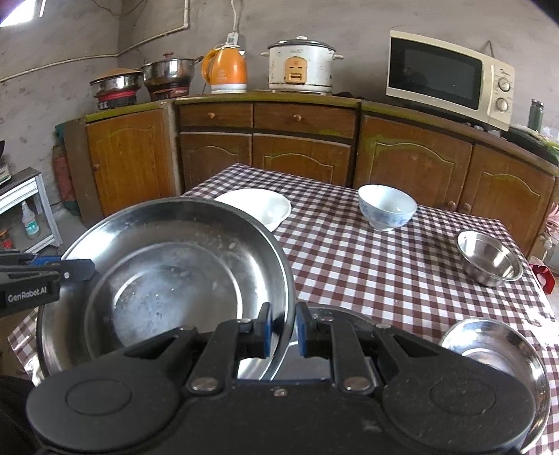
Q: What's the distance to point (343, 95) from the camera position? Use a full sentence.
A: The camera is separated from point (343, 95) by 40.6 inches.
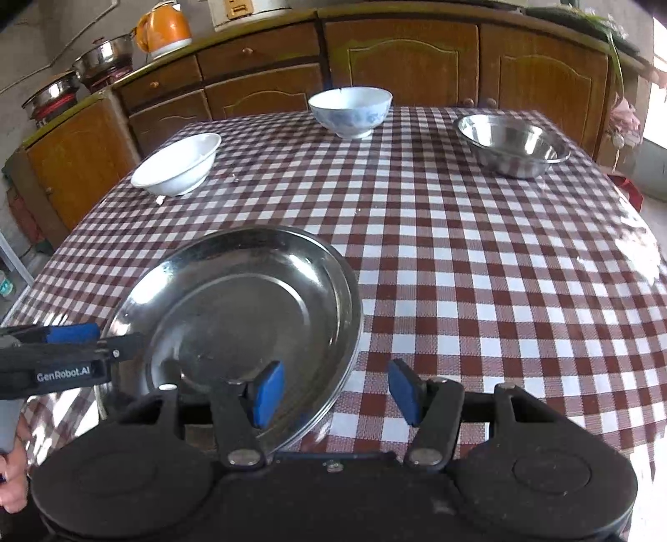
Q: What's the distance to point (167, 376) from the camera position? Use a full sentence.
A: The camera is separated from point (167, 376) by 7.3 inches.
